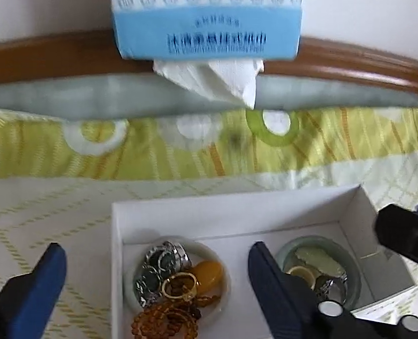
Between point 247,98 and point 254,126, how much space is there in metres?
0.04

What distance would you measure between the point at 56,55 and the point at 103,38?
0.05 metres

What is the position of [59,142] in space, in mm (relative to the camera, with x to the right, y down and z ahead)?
(-143, -27, 271)

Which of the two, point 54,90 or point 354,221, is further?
point 54,90

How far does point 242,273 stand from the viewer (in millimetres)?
203

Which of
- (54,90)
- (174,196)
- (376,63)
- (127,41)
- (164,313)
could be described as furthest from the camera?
(376,63)

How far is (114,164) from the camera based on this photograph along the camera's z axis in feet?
0.89

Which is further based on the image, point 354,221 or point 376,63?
point 376,63

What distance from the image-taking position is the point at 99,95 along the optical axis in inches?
11.79

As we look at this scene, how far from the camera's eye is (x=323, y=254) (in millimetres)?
209

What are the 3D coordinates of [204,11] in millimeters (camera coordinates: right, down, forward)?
(0, -115, 203)

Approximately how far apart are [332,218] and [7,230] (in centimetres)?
25.8

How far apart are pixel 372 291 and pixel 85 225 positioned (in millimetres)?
223

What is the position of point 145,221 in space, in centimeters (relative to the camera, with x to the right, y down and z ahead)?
(-4.1, 3.4, 19.3)

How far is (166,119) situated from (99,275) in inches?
6.94

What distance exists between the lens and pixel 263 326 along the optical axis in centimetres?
17.7

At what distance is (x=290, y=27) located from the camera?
0.718ft

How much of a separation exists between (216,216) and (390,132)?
0.28 meters

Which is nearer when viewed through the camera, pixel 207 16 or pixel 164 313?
pixel 164 313

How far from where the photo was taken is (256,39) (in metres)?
0.23

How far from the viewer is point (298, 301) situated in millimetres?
81

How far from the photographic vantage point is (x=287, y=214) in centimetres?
22.0

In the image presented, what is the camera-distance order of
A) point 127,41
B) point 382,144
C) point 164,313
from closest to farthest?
point 164,313, point 127,41, point 382,144
